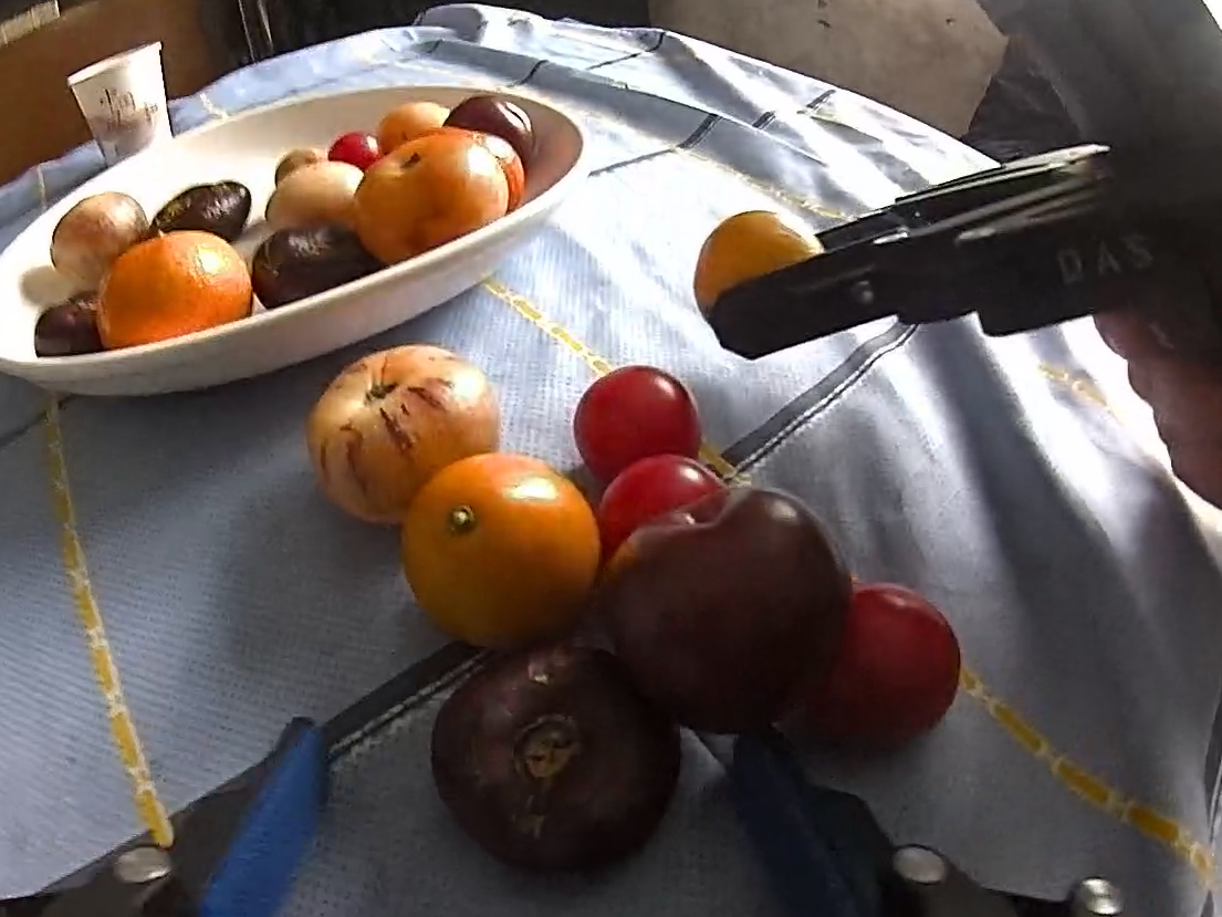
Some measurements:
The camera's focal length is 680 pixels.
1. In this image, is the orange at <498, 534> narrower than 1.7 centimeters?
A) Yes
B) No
B) No
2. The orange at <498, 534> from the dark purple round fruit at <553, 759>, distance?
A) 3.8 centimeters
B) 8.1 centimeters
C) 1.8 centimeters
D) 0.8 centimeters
A) 3.8 centimeters
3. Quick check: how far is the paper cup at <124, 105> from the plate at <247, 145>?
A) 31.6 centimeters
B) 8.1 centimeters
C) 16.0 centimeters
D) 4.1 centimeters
C) 16.0 centimeters
